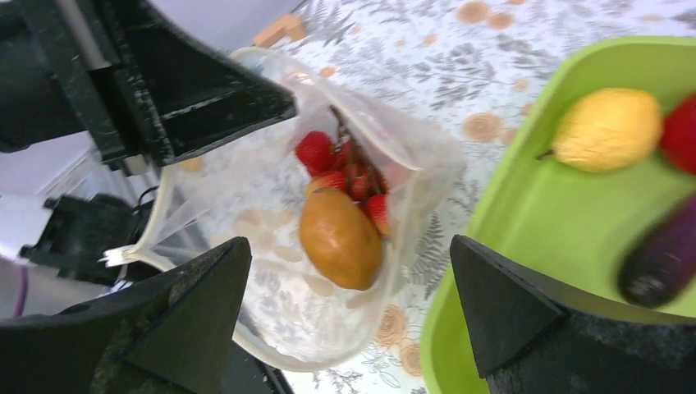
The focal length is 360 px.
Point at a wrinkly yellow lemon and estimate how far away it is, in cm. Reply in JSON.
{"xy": [610, 126], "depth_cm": 28.7}
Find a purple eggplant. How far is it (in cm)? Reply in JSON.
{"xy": [658, 268], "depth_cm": 26.0}
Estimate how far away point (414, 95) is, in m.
0.442
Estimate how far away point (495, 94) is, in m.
0.408
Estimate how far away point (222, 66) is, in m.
0.182
